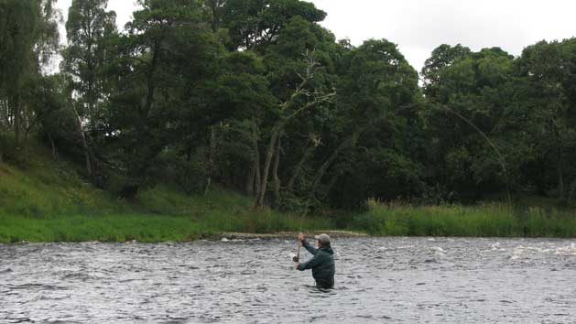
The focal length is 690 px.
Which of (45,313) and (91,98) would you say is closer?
(45,313)

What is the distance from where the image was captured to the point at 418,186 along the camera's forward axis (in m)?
69.2

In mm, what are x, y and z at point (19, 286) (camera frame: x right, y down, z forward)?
(-7684, 3580, 19875)

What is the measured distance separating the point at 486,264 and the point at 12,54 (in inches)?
1316

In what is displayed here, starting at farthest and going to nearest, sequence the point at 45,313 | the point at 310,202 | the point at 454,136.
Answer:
the point at 454,136 > the point at 310,202 > the point at 45,313

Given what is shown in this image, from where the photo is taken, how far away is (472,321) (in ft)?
52.0

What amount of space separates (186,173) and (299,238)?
131 feet

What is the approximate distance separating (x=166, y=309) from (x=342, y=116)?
49.5m

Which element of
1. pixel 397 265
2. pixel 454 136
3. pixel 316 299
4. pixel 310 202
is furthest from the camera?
pixel 454 136

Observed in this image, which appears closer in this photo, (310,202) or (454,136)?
(310,202)

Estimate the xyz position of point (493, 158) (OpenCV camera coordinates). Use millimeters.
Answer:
(19175, -300, 64875)

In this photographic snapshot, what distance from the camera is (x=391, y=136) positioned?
7000 centimetres

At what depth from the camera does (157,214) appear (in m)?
51.1

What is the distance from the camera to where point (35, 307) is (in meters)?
16.6

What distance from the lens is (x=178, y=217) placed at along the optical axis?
162ft

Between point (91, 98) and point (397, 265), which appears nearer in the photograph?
point (397, 265)

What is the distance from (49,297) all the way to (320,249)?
765cm

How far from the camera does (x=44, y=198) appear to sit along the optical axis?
150 ft

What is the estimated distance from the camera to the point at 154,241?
39875 mm

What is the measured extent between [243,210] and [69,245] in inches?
656

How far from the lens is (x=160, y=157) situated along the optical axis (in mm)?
55250

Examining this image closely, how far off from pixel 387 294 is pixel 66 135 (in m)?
43.9

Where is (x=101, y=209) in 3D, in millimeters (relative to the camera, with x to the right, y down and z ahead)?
(-13206, 3334, 49062)
